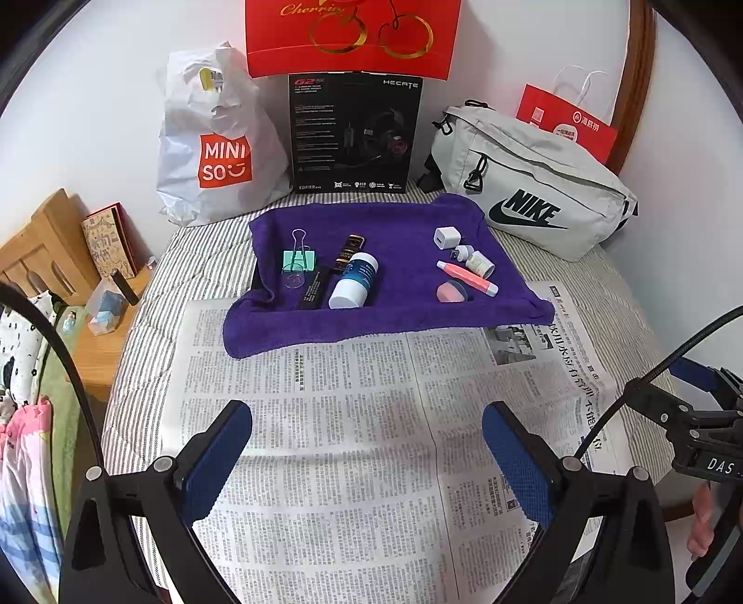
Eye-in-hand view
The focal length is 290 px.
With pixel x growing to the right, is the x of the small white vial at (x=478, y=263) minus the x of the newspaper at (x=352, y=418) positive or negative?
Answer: positive
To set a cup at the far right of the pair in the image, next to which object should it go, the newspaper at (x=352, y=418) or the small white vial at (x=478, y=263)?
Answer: the small white vial
